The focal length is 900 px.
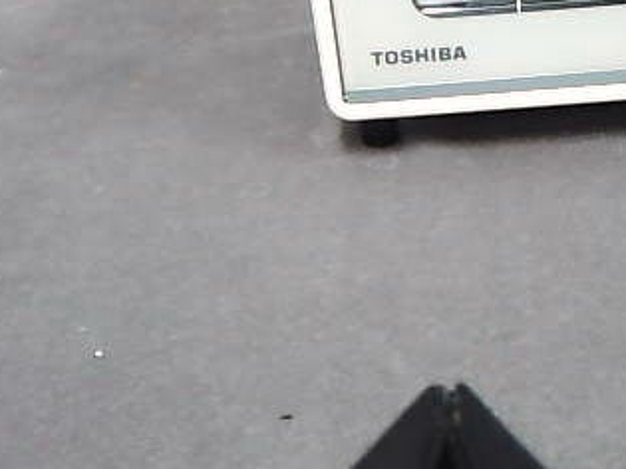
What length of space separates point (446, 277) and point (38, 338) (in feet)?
0.50

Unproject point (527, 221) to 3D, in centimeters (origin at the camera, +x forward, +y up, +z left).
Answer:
(36.8, 0.5, -8.9)

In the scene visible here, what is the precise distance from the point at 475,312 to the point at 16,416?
6.22 inches

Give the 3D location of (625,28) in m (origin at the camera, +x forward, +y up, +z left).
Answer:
(0.378, 0.090, -0.135)

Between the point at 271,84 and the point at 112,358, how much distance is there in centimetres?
22.6

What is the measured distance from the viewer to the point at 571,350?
0.984 feet

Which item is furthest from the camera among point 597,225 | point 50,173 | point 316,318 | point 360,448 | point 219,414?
point 50,173

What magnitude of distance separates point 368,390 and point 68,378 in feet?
0.34

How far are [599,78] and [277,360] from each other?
0.19 metres

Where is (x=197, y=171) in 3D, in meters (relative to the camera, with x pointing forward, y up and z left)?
(0.439, 0.030, 0.054)

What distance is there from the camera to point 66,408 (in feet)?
1.03

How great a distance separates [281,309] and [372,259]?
0.144ft

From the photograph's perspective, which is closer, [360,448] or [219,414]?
[360,448]

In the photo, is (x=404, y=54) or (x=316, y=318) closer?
(x=316, y=318)

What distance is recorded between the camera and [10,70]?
57.4 cm

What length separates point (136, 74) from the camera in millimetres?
546

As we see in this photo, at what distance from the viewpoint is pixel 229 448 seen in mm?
288

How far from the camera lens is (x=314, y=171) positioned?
42.5 cm

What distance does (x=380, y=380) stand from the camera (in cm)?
30.3

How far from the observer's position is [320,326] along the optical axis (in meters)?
0.33

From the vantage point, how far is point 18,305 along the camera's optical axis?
0.37 metres

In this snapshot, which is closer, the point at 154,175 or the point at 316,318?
the point at 316,318

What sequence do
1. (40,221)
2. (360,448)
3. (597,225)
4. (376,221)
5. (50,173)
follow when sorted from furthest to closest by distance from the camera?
(50,173) > (40,221) > (376,221) > (597,225) > (360,448)
